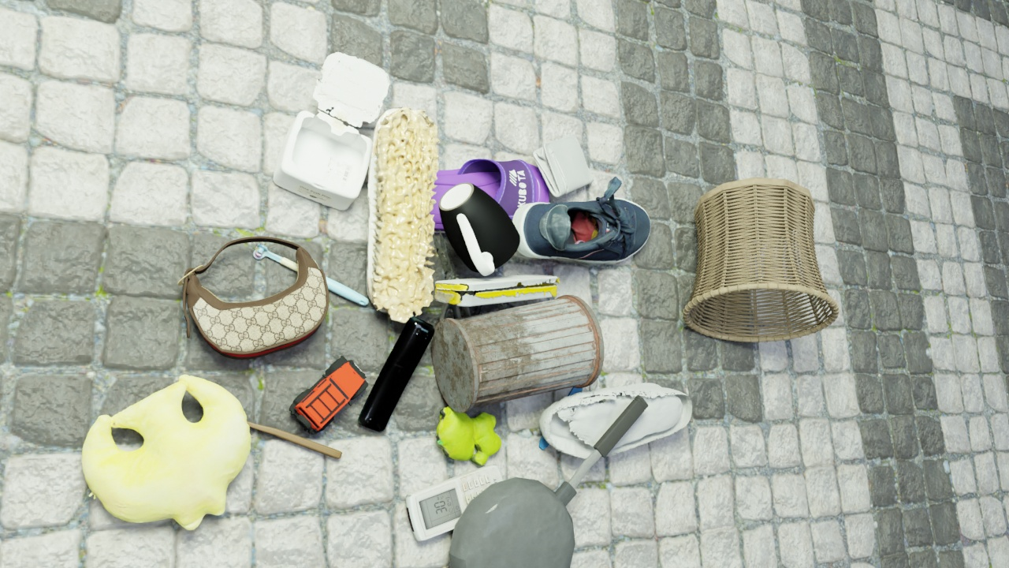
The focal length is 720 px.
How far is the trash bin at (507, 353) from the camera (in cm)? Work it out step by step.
Edges: (434, 369), (602, 337)
Actual size across the line of sight ≈ 22.9 cm
Size in the image = sqrt((602 - 434)^2 + (369 - 337)^2) = 171 px
Distance = focal length * actual size / size in the image = 720 * 22.9 / 171 = 96.4 cm
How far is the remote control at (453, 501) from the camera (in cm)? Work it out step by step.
Edges: (408, 517), (502, 479)
Actual size across the line of sight ≈ 13.2 cm
Size in the image = sqrt((502 - 408)^2 + (517 - 479)^2) = 101 px
Distance = focal length * actual size / size in the image = 720 * 13.2 / 101 = 94.1 cm
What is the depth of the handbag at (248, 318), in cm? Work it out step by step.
Edges: (181, 297), (329, 297)
Actual size across the line of sight ≈ 17.4 cm
Size in the image = 329 - 181 = 148 px
Distance = focal length * actual size / size in the image = 720 * 17.4 / 148 = 84.6 cm
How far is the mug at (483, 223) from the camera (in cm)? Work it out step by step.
Edges: (448, 190), (506, 262)
Actual size across the line of sight ≈ 11.9 cm
Size in the image = sqrt((506 - 448)^2 + (262 - 190)^2) = 92 px
Distance = focal length * actual size / size in the image = 720 * 11.9 / 92 = 93.1 cm
